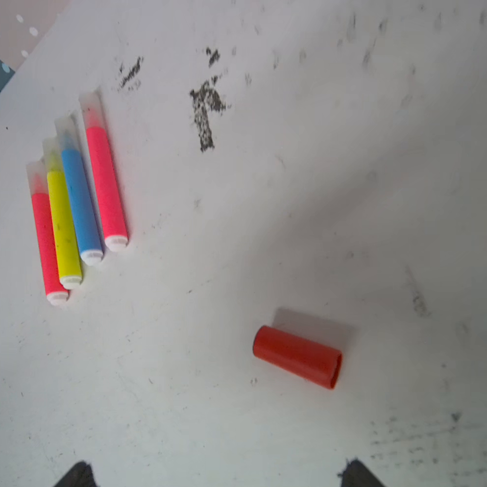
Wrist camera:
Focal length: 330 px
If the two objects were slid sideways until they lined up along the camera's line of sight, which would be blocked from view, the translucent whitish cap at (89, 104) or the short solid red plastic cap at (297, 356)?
The translucent whitish cap.
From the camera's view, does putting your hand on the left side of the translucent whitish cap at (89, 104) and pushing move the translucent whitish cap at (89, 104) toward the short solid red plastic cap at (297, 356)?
Yes.
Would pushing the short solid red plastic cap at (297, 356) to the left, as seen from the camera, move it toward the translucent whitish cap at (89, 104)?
Yes.
